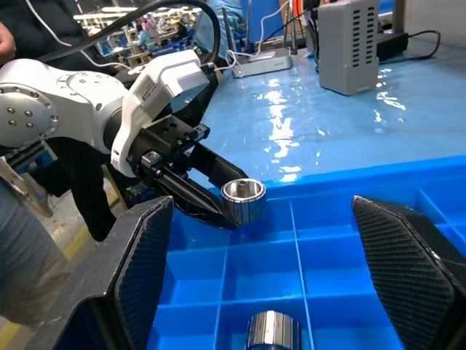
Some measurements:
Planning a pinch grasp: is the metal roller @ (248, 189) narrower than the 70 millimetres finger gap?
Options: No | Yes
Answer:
Yes
